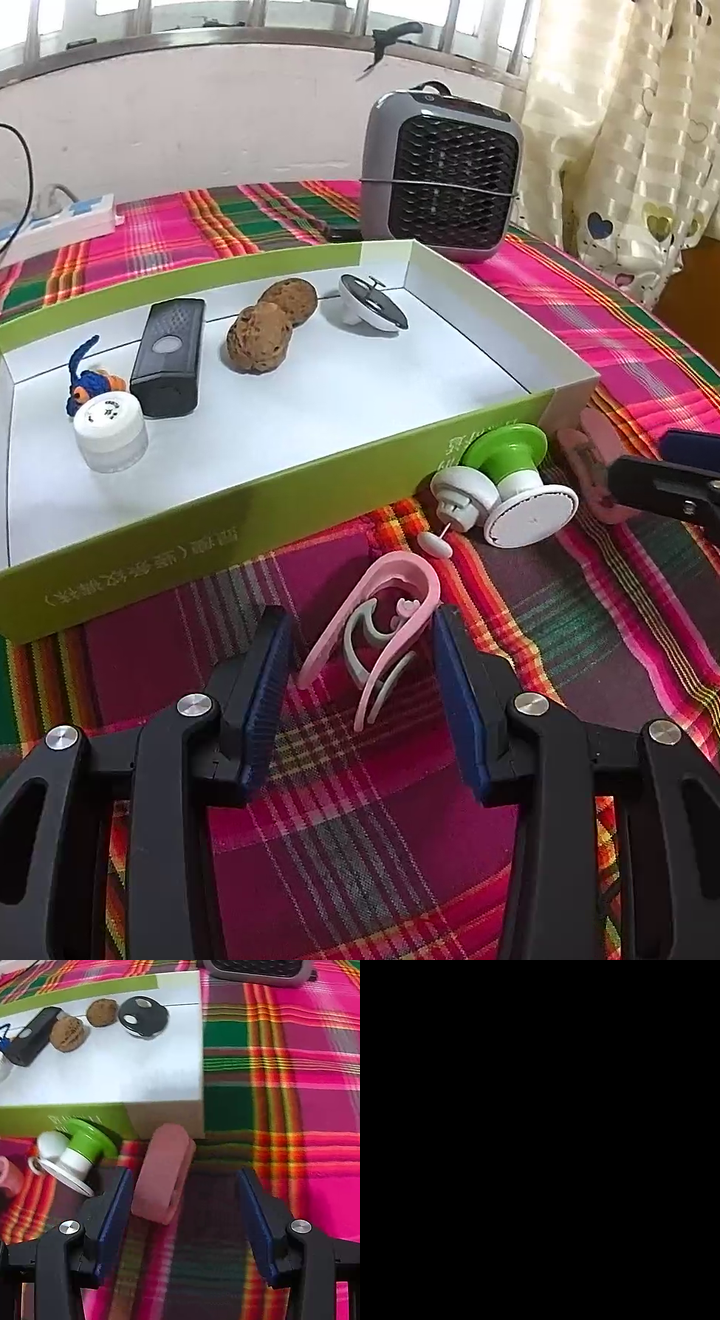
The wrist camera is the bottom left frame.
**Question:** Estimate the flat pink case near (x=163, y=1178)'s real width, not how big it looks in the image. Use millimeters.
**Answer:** Approximately 23 mm.

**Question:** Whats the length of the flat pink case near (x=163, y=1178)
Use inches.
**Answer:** Somewhere around 1.9 in.

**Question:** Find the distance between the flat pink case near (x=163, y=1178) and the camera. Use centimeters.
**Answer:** Approximately 12.3 cm.

